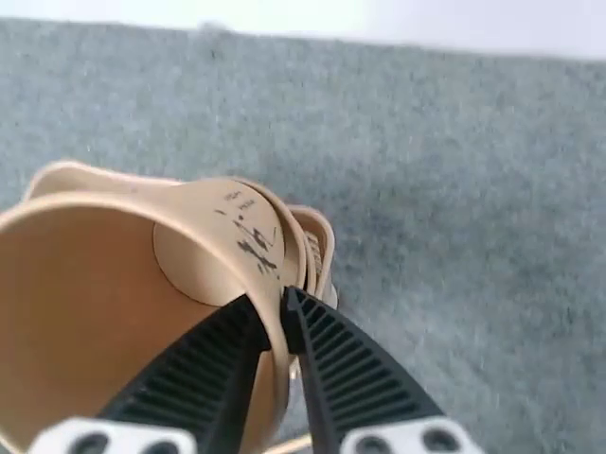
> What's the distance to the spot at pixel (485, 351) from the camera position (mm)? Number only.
309
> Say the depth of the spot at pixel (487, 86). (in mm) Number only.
371
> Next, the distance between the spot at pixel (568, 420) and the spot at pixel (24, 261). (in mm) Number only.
332
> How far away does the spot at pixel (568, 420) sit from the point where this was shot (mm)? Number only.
289
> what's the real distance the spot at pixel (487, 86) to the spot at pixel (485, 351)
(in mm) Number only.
220
